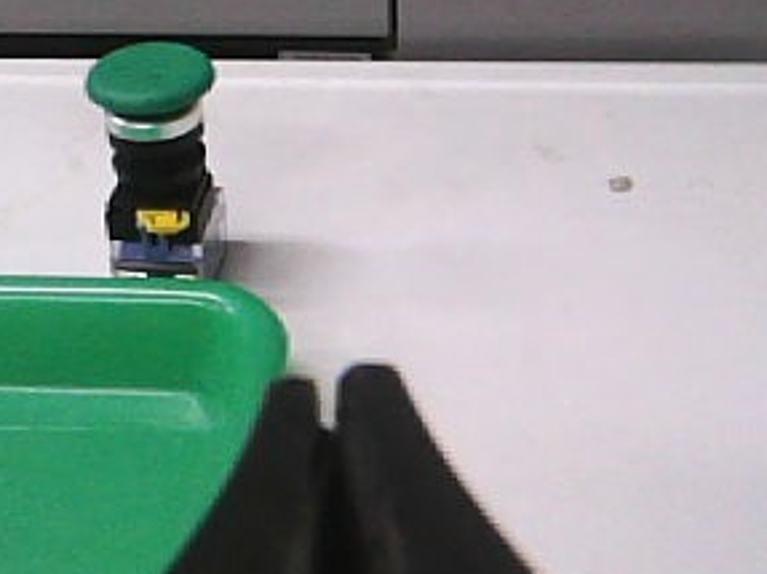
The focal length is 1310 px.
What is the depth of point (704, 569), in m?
0.318
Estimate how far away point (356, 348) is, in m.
0.394
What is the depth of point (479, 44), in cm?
55.6
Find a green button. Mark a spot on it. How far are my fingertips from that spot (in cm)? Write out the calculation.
Where the fingertips would meet: at (354, 474), depth ≈ 11.7 cm
Green button: at (153, 78), depth ≈ 38.4 cm
Forward = object depth - fingertip depth = 38.4 - 11.7 = 26.7 cm
Right of the fingertips ≈ -5.2 cm
Down from the fingertips ≈ -4.2 cm
Straight-line distance = √(forward² + right² + down²) = √(26.7² + (-5.2)² + (-4.2)²) = 27.5 cm
